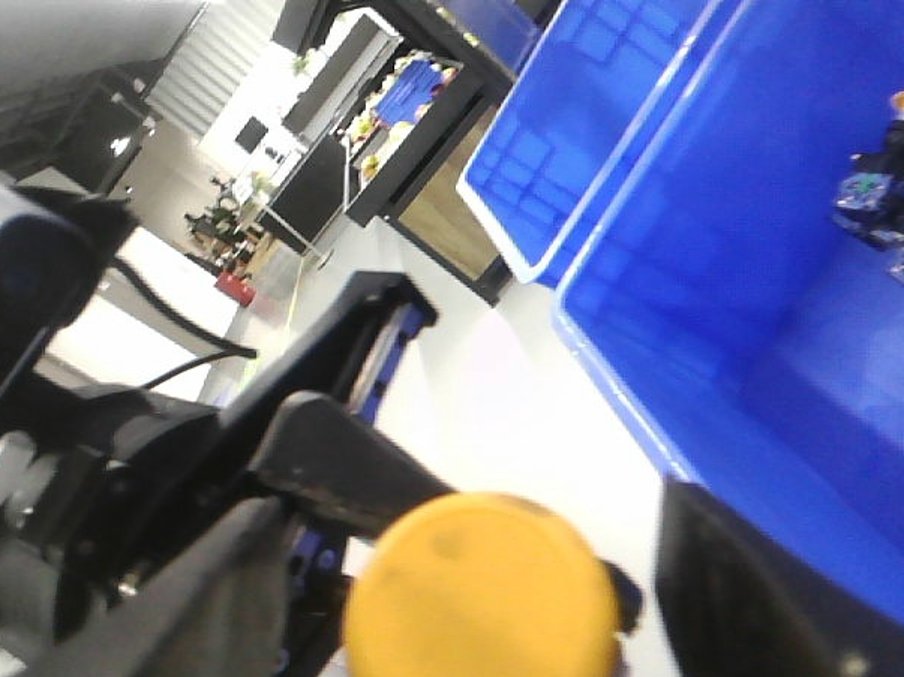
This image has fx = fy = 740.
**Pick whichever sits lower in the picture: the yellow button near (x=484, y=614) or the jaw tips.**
the yellow button near (x=484, y=614)

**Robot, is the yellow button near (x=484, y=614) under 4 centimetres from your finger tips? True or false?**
true

